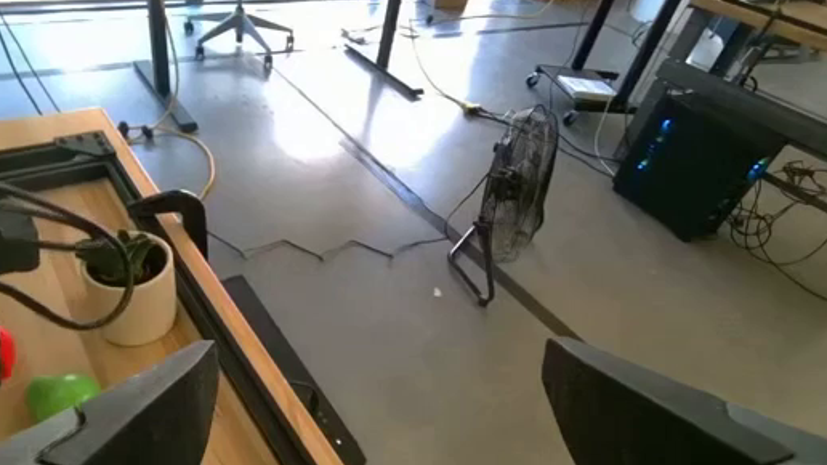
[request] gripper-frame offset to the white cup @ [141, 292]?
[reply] left: 7.0 in, down: 4.5 in and forward: 11.8 in
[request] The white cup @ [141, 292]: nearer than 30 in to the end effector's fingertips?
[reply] yes
